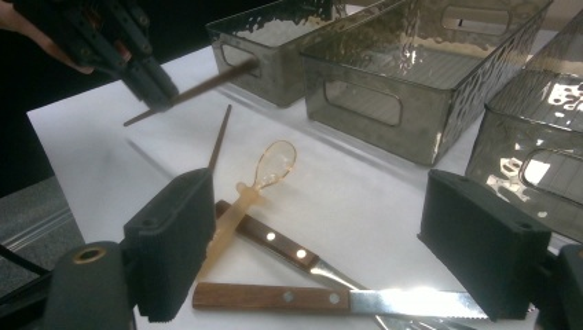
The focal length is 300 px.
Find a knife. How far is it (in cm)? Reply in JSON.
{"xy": [391, 301], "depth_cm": 17.7}
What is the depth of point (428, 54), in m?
0.44
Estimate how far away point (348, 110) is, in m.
0.29
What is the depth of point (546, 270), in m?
0.06
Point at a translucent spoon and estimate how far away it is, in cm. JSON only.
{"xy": [275, 162], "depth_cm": 29.3}
